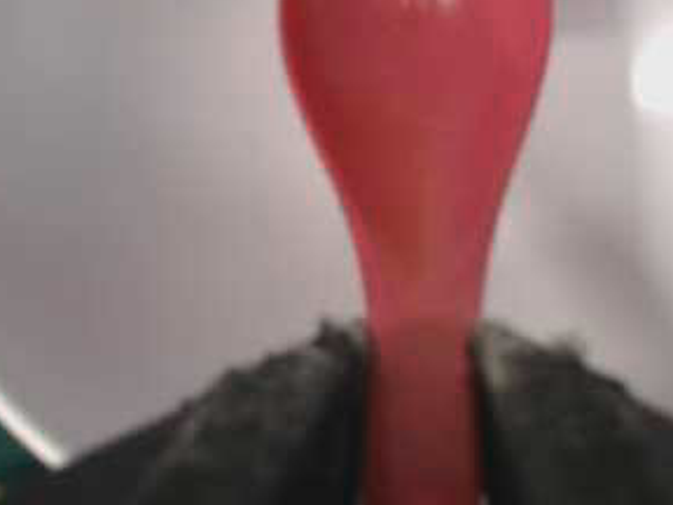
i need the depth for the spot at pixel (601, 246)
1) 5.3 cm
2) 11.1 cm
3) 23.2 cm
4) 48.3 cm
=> 3) 23.2 cm
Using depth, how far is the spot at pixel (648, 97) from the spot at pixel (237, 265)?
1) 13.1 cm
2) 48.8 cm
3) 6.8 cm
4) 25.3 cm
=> 3) 6.8 cm
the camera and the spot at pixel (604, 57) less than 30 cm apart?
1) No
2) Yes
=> 2) Yes
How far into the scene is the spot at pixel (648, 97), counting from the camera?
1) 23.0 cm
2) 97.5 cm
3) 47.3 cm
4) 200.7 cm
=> 1) 23.0 cm
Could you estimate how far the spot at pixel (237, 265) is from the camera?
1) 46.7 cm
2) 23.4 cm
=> 2) 23.4 cm
